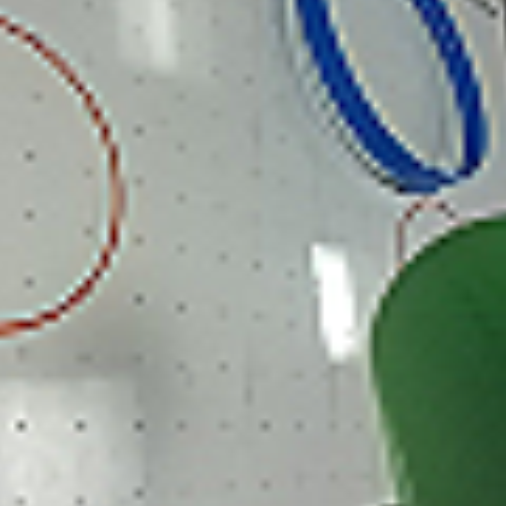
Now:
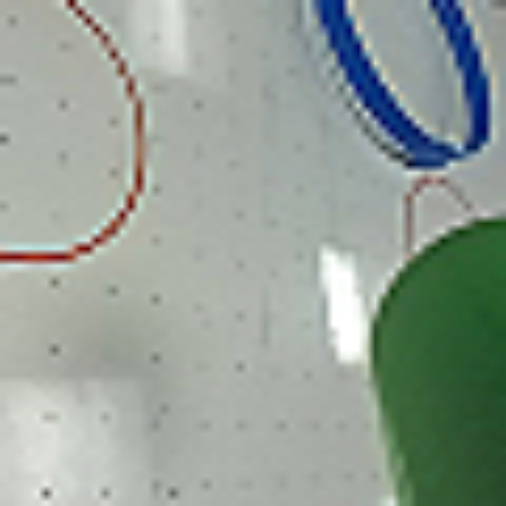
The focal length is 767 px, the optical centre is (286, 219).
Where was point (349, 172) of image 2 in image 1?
[340, 204]
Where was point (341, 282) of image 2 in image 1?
[332, 323]
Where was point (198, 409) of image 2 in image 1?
[181, 475]
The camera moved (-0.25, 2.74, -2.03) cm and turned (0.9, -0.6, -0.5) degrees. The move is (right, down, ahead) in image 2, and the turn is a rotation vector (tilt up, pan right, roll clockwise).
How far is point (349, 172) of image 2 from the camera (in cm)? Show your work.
In image 1: (340, 204)
Lens distortion: small
Corrected for the turn = (340, 204) rotated by (-0.9, 0.6, 0.5) degrees = (348, 217)
Disparity in y = 217 - 172 = 45 px
Pixels from centre = 217 - 219 = -2 px
Depth = (focal length * move down - pixels from centre * move ahead) / disparity = (767 * 2.74 - (-2) * (-2.03)) / 45 = (2101.58 - 4.06) / 45 = 2097.52 / 45 = 46.6 cm
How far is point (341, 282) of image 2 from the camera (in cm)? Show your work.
In image 1: (332, 323)
Lens distortion: small
Corrected for the turn = (332, 323) rotated by (-0.9, 0.6, 0.5) degrees = (339, 336)
Disparity in y = 336 - 282 = 54 px
Pixels from centre = 336 - 219 = 117 px
Depth = (focal length * move down - pixels from centre * move ahead) / disparity = (767 * 2.74 - 117 * (-2.03)) / 54 = (2101.58 - (-237.51)) / 54 = 2339.09 / 54 = 43.3 cm
